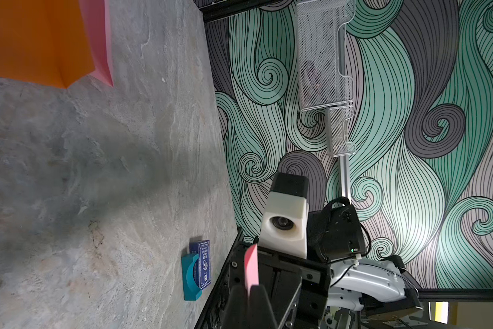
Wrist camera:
1. The gripper needs to line up with the orange paper @ 29,38; what side-to-side move does that take?
1. 19.8 cm left
2. 19.8 cm right
1.
2. How far must I push the gripper forward so the fingertips line up with the pink paper @ 250,258, in cm?
1.6 cm.
3. Which way should I jog the tool to line it up with the blue box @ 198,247, left or right?
1. right
2. left
2.
